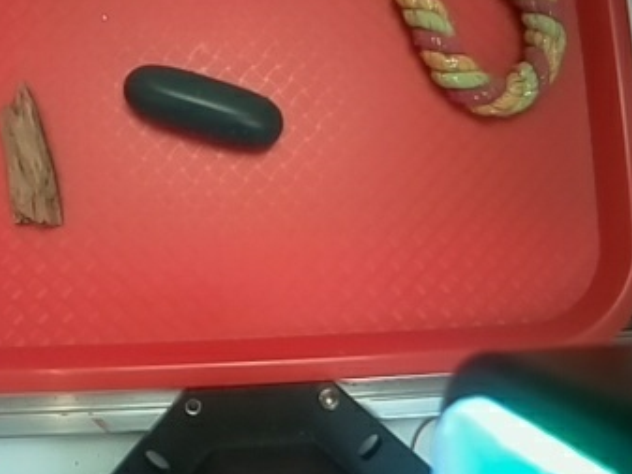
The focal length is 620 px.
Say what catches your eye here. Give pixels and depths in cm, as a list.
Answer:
- tray [214,332]: 27.4 cm

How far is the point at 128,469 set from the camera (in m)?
0.249

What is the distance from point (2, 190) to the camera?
0.260m

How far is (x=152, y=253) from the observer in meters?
0.271

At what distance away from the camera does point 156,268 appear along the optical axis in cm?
27.1

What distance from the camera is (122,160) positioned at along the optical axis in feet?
0.886

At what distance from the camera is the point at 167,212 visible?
27.3cm

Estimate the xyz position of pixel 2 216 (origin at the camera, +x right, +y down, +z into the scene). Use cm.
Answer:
(-13.9, -0.9, 25.9)

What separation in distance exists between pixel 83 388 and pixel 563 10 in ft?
0.939

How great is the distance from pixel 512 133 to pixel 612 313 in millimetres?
94

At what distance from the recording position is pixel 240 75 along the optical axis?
28.2cm

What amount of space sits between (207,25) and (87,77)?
0.060 m

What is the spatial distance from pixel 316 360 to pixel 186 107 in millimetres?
122

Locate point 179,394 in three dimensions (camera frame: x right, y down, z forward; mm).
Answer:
(-59, 70, 269)

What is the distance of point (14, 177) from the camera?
0.832 feet
